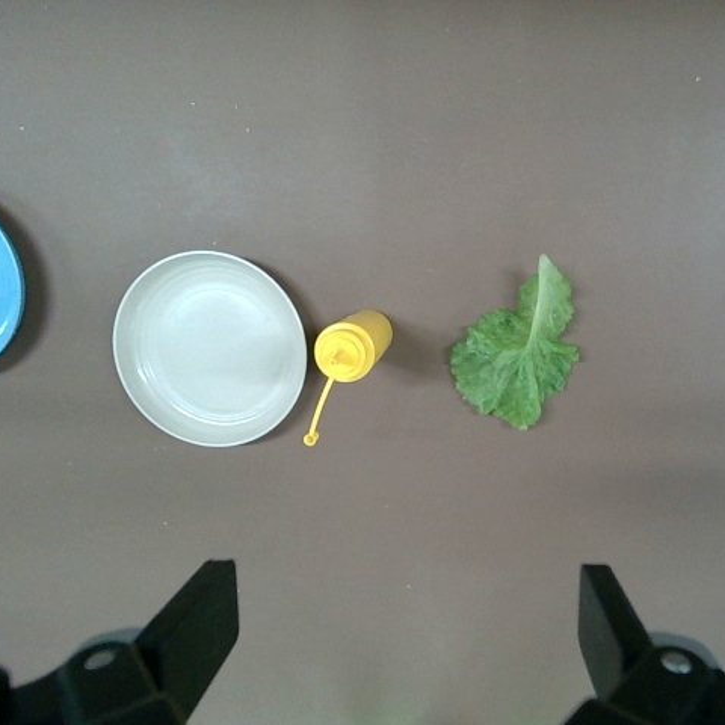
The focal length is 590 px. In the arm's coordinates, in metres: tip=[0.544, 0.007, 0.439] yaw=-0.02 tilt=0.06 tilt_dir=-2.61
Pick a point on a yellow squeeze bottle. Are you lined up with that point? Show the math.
Yellow squeeze bottle: at (349, 346)
Going straight down, the gripper lands at: (457, 361)
Gap right in the picture ≈ -0.078 m
Gap up in the picture ≈ 0.033 m
Picture right, in the arm's axes = (cos(yaw), sin(yaw)) = (cos(-0.02), sin(-0.02)) = (1.000, -0.020)
Picture up, in the arm's axes = (-sin(yaw), cos(yaw)) = (0.020, 1.000)
Move = gap right * picture right + gap up * picture up = -0.078 * (1.000, -0.020) + 0.033 * (0.020, 1.000) = (-0.077, 0.035) m
Goal = tip + move = (0.544, 0.007) + (-0.077, 0.035) = (0.467, 0.042) m
Length of the move = sqrt((-0.077)^2 + 0.035^2) = 0.085 m
Lined up (within 0.02 m)? 0.085 >= 0.02, so no
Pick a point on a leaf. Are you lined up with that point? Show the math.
Leaf: at (511, 363)
Going straight down, the gripper lands at: (457, 361)
Gap right in the picture ≈ 0.053 m
Gap up in the picture ≈ 0.000 m
Picture right, in the arm's axes = (cos(yaw), sin(yaw)) = (cos(-0.02), sin(-0.02)) = (1.000, -0.020)
Picture up, in the arm's axes = (-sin(yaw), cos(yaw)) = (0.020, 1.000)
Move = gap right * picture right + gap up * picture up = 0.053 * (1.000, -0.020) + 0.000 * (0.020, 1.000) = (0.053, -0.001) m
Goal = tip + move = (0.544, 0.007) + (0.053, -0.001) = (0.597, 0.006) m
Length of the move = sqrt(0.053^2 + (-0.001)^2) = 0.053 m
Lined up (within 0.02 m)? 0.053 >= 0.02, so no
